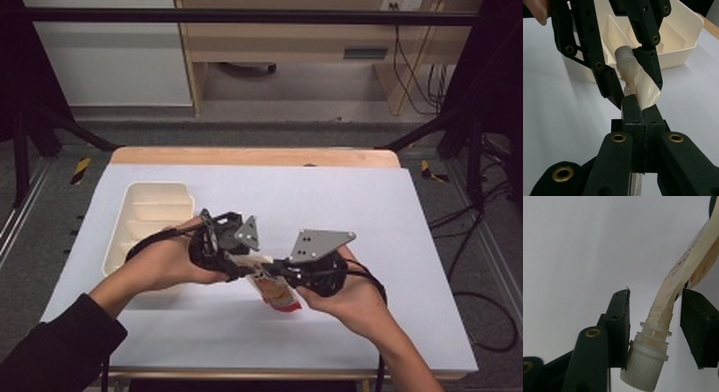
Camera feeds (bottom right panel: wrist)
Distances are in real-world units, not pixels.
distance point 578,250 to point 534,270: 0.074 m
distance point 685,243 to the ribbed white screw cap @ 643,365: 0.176 m
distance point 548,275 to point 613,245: 0.101 m
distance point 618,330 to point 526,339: 0.226 m
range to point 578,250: 0.253 m
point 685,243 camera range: 0.215 m
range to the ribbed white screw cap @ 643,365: 0.087 m
